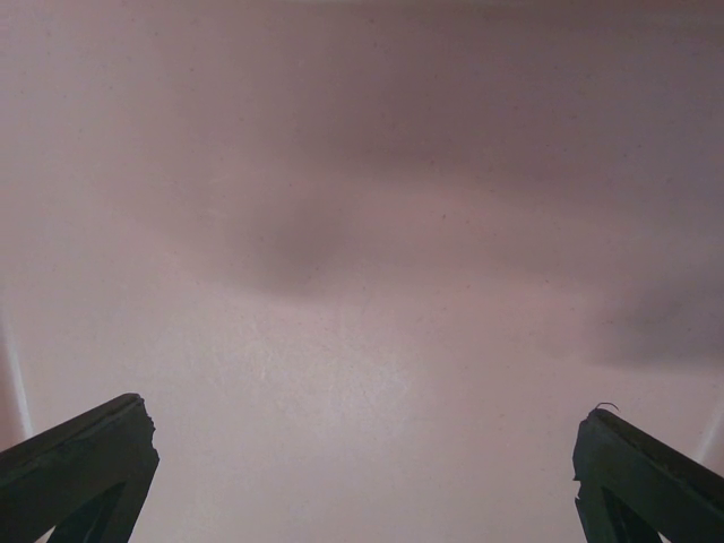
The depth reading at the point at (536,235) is 10.3 centimeters.
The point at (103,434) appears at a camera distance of 7.5 centimeters.
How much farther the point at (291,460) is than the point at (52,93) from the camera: 2.6 centimeters.
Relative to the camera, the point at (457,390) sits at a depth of 12.0 centimeters.
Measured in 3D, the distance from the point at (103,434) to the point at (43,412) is 10.4 centimeters.
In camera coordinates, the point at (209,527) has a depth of 15.6 centimeters.
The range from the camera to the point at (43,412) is 15.2 centimeters.
